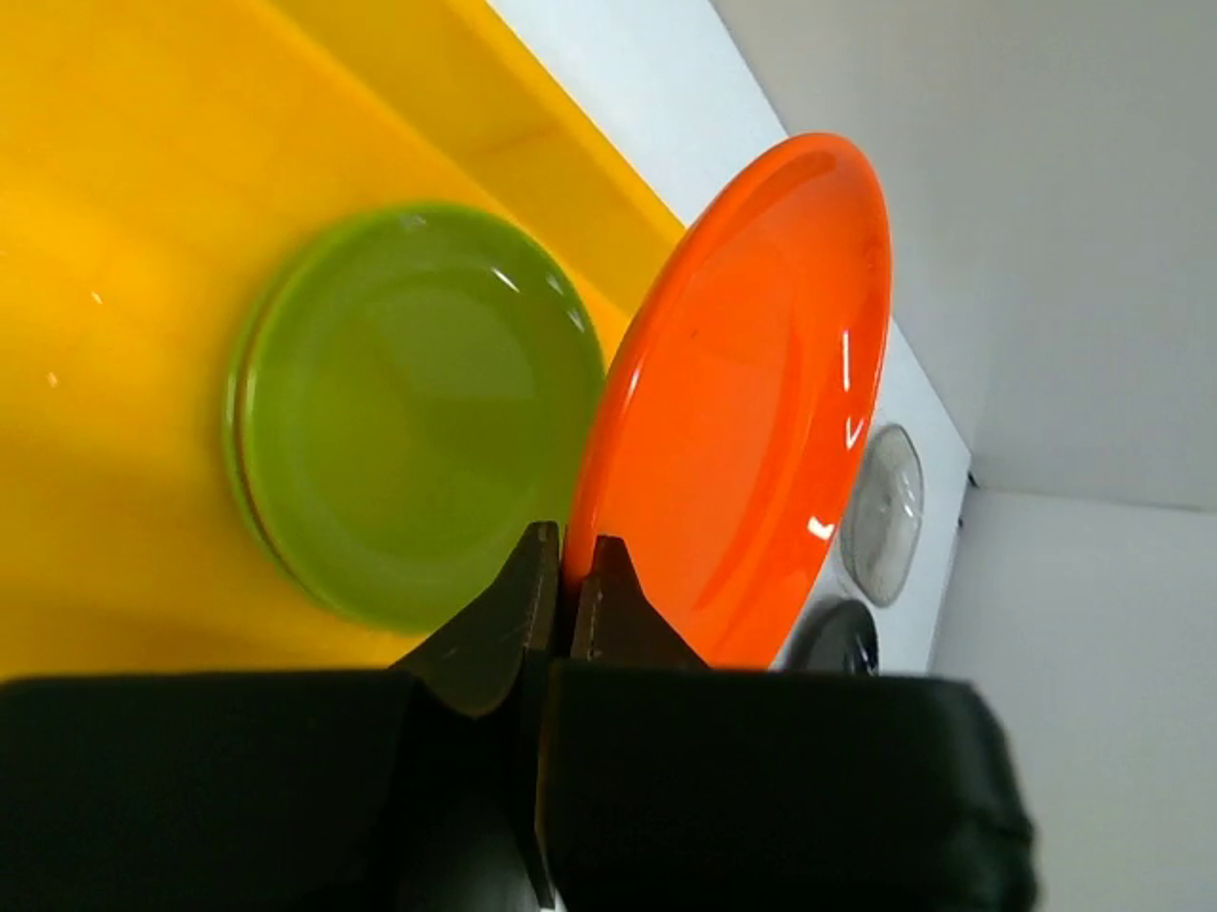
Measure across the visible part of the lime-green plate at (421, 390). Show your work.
Physical span ≈ 14.5 cm
Opposite edges: (357, 616), (468, 209)
Span in pixels = √((468 - 357)² + (616 - 209)²) = 422 px
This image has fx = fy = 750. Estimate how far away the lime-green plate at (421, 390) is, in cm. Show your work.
Depth = focal length × physical span / span in pixels = 750 × 14.5 / 422 = 25.8 cm
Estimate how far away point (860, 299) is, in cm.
21.3
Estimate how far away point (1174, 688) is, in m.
0.732
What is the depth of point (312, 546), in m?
0.240
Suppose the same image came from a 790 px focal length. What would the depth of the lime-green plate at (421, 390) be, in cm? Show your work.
Depth = focal length × physical span / span in pixels = 790 × 14.5 / 422 = 27.1 cm
